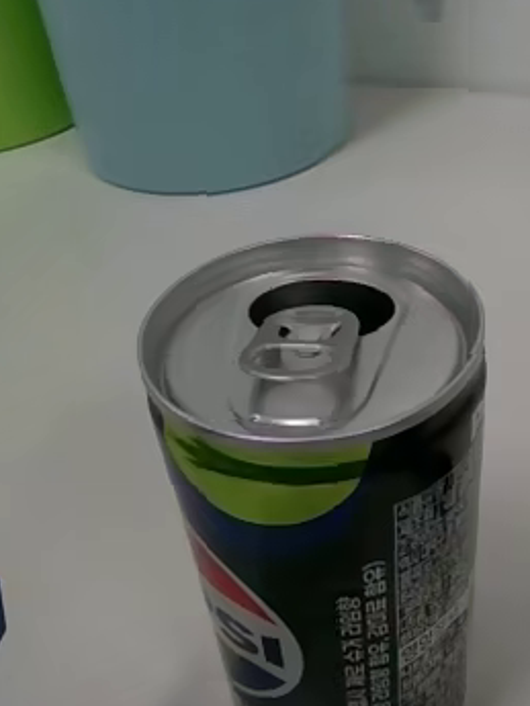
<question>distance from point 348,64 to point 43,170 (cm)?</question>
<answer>19.5 cm</answer>
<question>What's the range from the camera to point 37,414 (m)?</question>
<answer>0.274 m</answer>
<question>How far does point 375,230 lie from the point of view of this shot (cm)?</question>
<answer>34.8 cm</answer>
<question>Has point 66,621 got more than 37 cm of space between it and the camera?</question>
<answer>no</answer>
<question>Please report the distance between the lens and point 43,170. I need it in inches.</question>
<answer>17.3 in</answer>
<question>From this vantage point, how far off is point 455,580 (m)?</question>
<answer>0.133 m</answer>
